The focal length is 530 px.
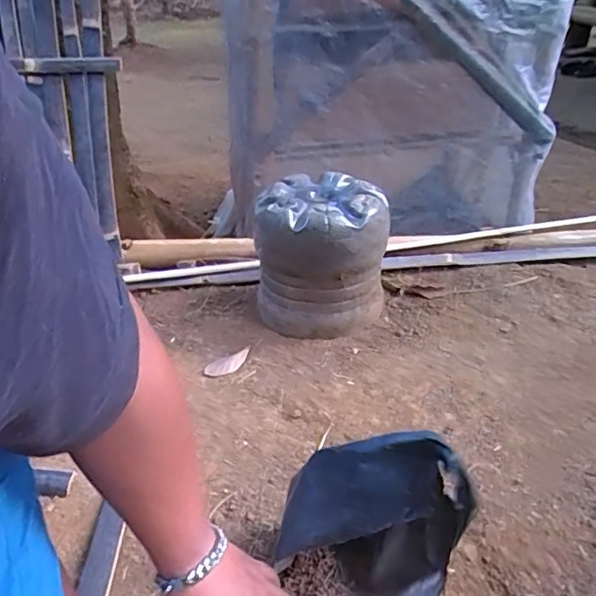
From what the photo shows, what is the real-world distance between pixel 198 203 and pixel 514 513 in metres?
1.67

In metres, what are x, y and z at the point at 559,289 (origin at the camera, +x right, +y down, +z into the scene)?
(0.559, -0.017, 1.125)

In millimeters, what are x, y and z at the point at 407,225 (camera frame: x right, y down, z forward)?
(301, -200, 1456)

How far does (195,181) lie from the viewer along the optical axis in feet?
7.19

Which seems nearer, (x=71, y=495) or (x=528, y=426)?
(x=71, y=495)

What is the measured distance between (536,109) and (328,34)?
0.56 metres

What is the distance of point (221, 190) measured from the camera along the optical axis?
2.01 metres

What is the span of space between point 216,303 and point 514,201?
33.21 inches

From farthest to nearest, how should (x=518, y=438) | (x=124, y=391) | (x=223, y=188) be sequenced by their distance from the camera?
(x=223, y=188) → (x=518, y=438) → (x=124, y=391)

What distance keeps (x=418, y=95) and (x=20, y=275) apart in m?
1.30

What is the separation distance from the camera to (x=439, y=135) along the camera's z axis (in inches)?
54.88

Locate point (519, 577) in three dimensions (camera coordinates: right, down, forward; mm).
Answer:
(240, 302, 563)

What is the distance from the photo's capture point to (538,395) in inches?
33.54

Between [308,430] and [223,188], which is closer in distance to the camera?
[308,430]

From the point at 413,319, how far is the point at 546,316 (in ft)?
0.86

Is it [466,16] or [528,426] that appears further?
[466,16]

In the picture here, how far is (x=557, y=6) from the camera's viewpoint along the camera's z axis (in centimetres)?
119.9

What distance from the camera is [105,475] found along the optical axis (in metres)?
0.38

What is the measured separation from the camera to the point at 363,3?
117.0cm

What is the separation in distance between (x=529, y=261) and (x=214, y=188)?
49.66 inches

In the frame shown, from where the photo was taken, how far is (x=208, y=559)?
1.427 ft

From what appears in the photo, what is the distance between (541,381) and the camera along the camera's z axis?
0.88 m

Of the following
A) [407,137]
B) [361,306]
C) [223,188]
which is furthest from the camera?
[223,188]
